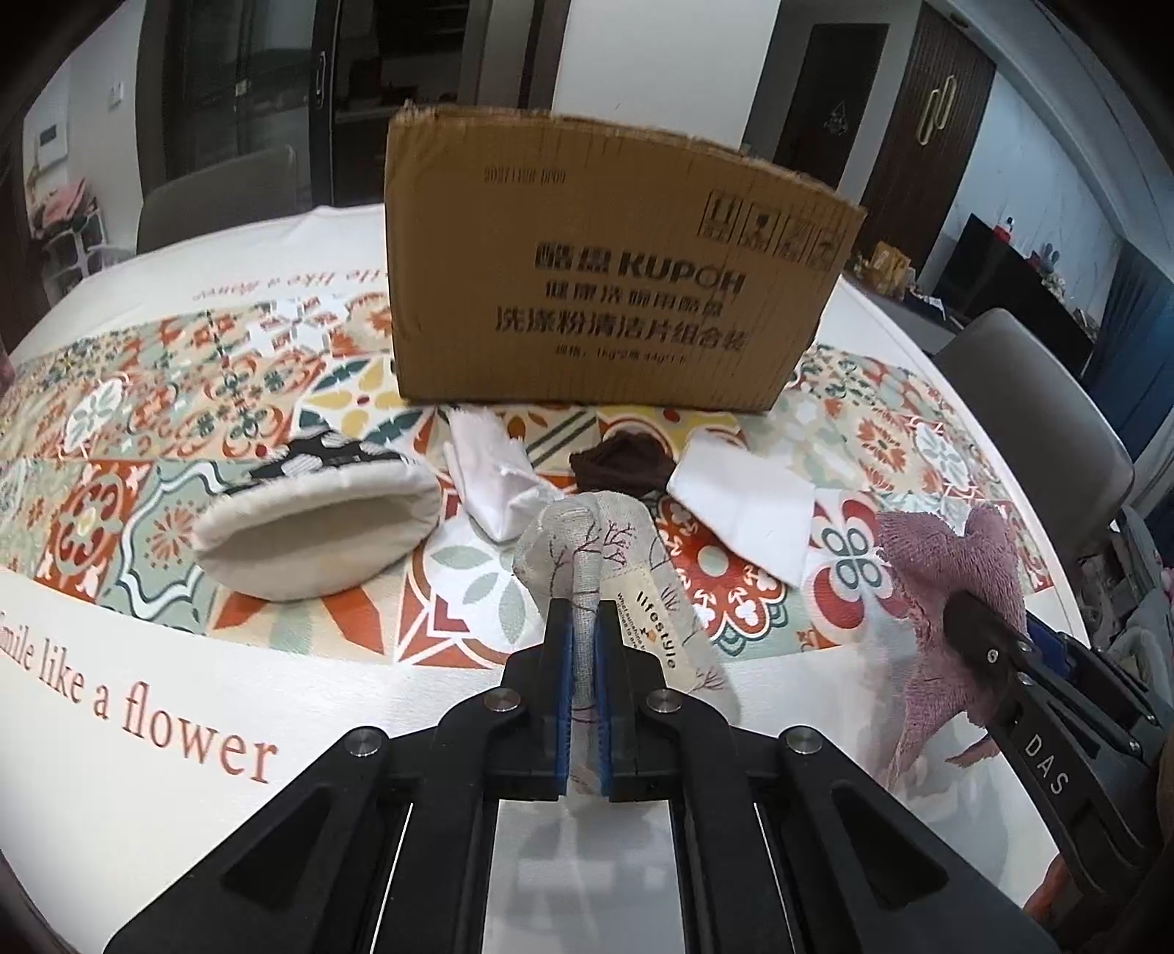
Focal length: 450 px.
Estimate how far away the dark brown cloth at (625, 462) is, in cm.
21.9
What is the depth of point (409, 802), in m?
0.059
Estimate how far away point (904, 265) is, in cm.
169.5
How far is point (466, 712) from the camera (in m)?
0.072
